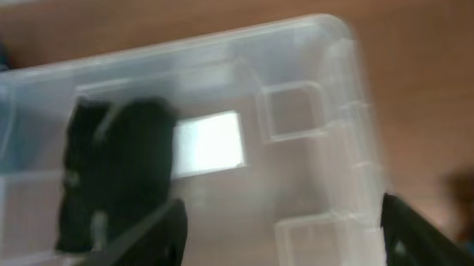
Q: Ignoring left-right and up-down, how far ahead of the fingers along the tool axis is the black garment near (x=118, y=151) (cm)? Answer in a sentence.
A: The forward offset of the black garment near (x=118, y=151) from the gripper's fingertips along the gripper's axis is 19.5cm.
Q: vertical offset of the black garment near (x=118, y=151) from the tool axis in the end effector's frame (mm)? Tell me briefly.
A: Move the gripper 103mm down.
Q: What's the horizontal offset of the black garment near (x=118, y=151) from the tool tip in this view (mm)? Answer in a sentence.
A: The left/right gap between the gripper fingers and the black garment near (x=118, y=151) measures 177mm left.
